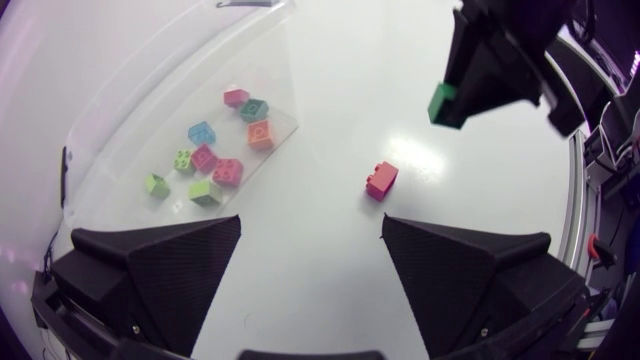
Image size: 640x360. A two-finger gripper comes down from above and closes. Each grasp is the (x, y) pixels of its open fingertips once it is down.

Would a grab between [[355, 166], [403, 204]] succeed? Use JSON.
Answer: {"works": true}

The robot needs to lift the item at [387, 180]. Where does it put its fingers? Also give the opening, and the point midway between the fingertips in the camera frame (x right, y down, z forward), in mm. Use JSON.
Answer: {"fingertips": [[363, 173], [397, 195]], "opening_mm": 46, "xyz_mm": [79, 24, 247]}

